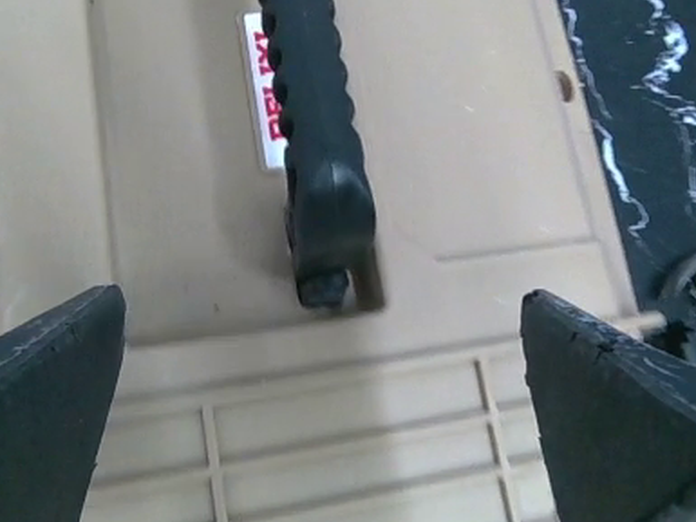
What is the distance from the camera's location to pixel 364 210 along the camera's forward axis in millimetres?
175

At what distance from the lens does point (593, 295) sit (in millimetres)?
235

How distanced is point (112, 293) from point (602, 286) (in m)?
0.162

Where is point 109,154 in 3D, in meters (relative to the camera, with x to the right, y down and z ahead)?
(-0.074, -0.033, 0.214)

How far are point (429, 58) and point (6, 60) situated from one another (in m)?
0.135

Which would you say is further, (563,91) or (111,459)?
(563,91)

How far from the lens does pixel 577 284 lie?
0.235 m

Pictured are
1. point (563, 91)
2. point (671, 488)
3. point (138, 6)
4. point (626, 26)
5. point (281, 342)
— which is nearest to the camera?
point (671, 488)

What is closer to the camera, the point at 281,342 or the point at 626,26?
the point at 281,342

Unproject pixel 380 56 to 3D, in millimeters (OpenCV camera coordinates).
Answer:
(11, -69, 234)

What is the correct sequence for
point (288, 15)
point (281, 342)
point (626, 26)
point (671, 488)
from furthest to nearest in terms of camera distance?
point (626, 26) → point (281, 342) → point (288, 15) → point (671, 488)

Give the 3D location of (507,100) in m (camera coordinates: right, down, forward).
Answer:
(0.055, -0.056, 0.243)

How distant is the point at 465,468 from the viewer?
0.697 ft

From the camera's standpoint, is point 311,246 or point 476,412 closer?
point 311,246

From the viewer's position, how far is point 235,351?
0.204m

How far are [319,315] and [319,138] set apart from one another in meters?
0.075

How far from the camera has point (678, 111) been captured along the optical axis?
1.745 ft

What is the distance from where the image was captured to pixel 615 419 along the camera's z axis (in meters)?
0.101

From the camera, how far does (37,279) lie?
19.4 centimetres

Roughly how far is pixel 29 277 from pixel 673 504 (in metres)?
0.169

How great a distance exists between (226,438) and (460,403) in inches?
2.75

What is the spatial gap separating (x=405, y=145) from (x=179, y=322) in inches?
3.59

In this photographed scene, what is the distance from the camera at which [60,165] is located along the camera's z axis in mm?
202
